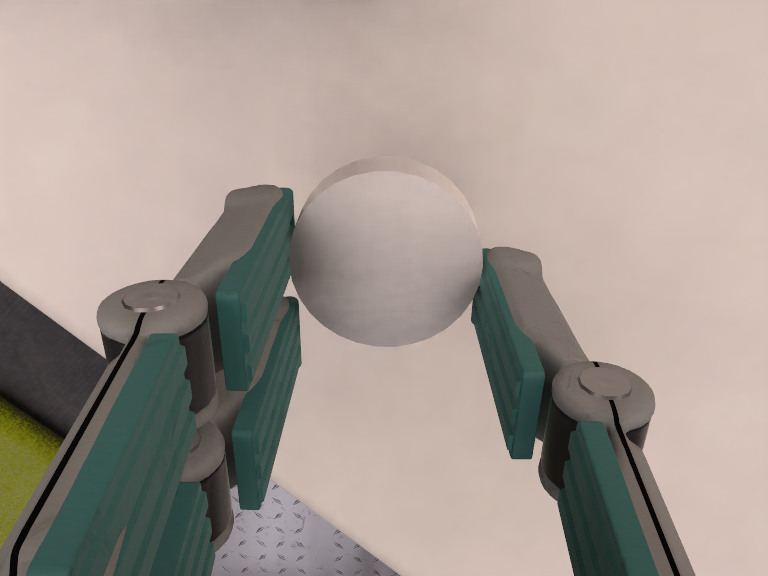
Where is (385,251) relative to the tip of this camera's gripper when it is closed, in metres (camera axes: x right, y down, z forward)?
(0.000, -0.014, -0.003)

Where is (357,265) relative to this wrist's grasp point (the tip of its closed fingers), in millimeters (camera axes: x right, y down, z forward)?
(-6, -12, -1)

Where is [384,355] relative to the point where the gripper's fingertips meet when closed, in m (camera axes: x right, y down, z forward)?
(0.000, 0.015, 0.083)

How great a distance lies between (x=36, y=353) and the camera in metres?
1.101

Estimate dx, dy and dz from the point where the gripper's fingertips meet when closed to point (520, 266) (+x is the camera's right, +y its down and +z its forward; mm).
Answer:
(28, -11, 1)

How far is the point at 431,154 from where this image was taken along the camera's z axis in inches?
7.27

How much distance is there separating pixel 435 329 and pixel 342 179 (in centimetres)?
3.8

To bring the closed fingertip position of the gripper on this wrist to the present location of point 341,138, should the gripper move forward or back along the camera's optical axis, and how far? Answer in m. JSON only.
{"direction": "forward", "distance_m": 0.050}

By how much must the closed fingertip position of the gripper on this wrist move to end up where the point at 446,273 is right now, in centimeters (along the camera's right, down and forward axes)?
(1.2, -1.0, 0.0)

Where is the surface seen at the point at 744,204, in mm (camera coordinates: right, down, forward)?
(104, -24, 190)

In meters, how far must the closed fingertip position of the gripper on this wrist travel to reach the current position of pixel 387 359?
0.085

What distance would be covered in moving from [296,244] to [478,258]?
0.037 metres

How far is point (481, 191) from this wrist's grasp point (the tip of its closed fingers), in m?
0.072

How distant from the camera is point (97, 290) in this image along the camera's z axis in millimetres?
206

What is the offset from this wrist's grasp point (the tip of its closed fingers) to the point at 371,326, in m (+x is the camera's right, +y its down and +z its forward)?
(-0.003, 0.001, 0.007)

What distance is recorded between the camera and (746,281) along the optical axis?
0.201 metres

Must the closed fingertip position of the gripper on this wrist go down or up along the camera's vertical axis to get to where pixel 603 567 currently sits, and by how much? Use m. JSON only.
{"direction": "down", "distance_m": 0.025}

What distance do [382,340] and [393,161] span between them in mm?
38

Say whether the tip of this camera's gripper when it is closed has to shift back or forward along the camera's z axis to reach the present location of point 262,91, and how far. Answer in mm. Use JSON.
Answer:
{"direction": "forward", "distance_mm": 45}

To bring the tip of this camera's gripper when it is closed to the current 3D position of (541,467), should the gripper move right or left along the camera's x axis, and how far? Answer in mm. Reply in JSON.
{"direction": "right", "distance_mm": 25}
